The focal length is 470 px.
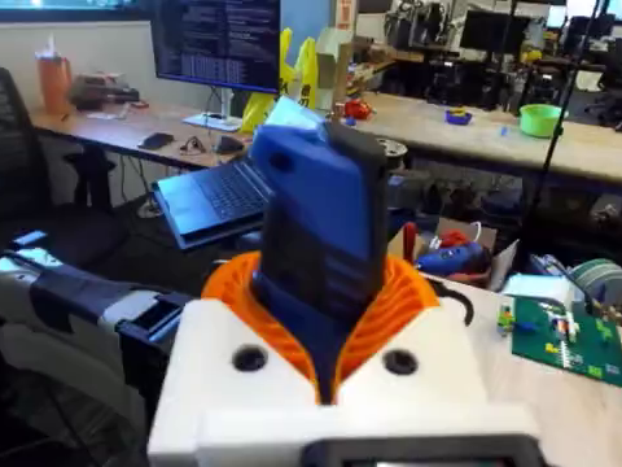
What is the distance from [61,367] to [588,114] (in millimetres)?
7019

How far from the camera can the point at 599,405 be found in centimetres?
62.7

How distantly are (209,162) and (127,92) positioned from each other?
3.147 feet

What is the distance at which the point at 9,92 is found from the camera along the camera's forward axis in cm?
187.0

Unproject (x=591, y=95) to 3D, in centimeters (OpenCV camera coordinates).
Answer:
(397.5, -196.1, 668.6)

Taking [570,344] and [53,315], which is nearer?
[53,315]

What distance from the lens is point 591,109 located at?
6.187 meters

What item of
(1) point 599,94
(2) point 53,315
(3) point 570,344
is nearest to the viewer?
(2) point 53,315

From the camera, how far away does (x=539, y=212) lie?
7.844ft

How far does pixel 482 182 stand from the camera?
10.784 ft

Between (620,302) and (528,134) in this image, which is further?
(528,134)

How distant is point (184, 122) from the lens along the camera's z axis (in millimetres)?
2046

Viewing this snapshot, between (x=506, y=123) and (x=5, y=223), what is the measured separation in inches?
93.56

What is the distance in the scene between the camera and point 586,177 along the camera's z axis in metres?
1.930

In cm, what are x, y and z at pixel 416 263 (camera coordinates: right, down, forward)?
(22.4, 6.5, 100.9)

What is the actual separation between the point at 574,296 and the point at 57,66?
209.6 centimetres

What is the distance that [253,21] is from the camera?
180.5 cm

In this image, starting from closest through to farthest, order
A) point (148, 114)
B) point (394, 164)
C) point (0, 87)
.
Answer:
1. point (394, 164)
2. point (0, 87)
3. point (148, 114)

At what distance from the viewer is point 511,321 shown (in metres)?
0.750

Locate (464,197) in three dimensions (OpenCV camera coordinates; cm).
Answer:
(95.1, -22.2, 293.7)

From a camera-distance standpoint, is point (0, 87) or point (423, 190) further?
point (423, 190)

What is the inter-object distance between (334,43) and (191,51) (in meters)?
0.744

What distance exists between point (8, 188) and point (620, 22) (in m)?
7.441
